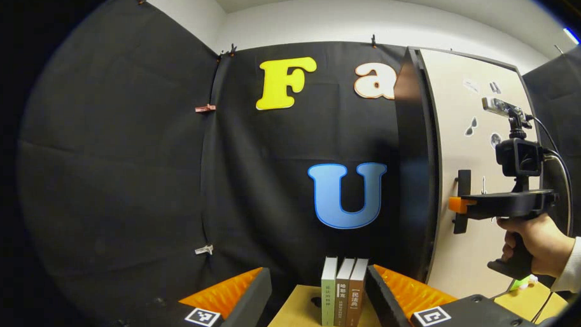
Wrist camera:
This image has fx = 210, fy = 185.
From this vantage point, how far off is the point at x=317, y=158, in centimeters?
82.2 cm
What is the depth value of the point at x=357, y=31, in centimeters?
86.3 cm
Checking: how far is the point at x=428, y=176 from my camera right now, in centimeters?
36.2 cm
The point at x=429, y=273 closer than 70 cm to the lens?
yes
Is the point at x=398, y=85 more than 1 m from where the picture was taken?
no
